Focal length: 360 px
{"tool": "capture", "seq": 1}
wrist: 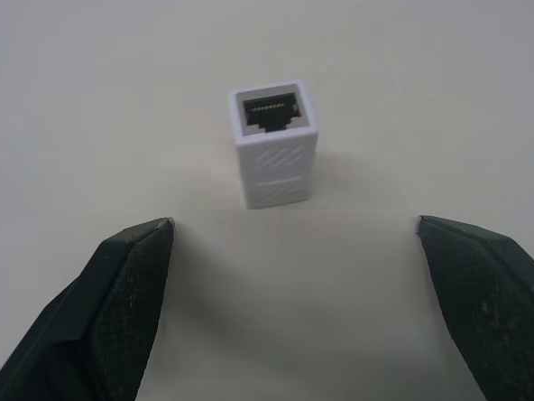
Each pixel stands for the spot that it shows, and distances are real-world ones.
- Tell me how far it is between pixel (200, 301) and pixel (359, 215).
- roughly 5.1 cm
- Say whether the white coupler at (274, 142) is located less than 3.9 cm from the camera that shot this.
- no
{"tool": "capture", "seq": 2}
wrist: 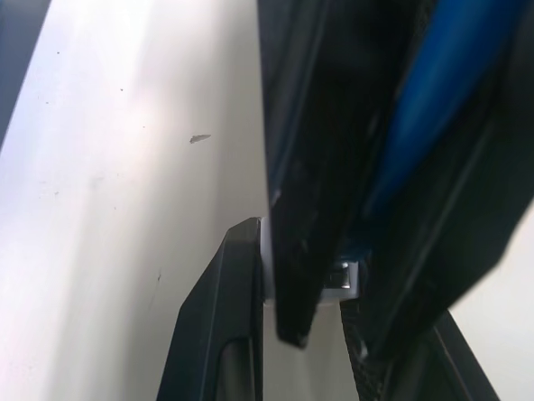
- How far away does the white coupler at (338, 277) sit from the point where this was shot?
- roughly 7.6 cm
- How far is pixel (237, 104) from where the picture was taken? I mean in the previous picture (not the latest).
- roughly 8.8 cm
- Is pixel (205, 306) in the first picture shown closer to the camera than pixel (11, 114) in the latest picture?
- yes
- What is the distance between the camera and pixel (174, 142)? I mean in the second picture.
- roughly 12.6 cm
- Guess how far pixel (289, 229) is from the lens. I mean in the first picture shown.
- roughly 10.4 cm
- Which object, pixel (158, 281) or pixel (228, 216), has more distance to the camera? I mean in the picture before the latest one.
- pixel (228, 216)
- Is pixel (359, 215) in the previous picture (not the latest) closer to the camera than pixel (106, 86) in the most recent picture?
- yes
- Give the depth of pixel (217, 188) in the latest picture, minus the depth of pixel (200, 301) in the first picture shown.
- 2.4 cm
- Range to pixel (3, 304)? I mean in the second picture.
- roughly 10.4 cm
